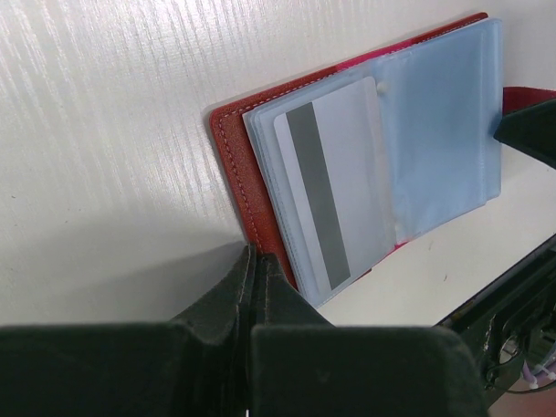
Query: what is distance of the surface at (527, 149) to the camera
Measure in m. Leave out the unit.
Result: 0.177
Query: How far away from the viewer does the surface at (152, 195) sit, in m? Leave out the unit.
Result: 0.124
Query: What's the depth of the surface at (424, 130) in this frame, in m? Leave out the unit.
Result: 0.171
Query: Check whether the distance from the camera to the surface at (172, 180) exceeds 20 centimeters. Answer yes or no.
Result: No.
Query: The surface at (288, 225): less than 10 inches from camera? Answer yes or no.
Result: Yes.
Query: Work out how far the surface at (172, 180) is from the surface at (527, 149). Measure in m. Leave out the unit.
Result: 0.171
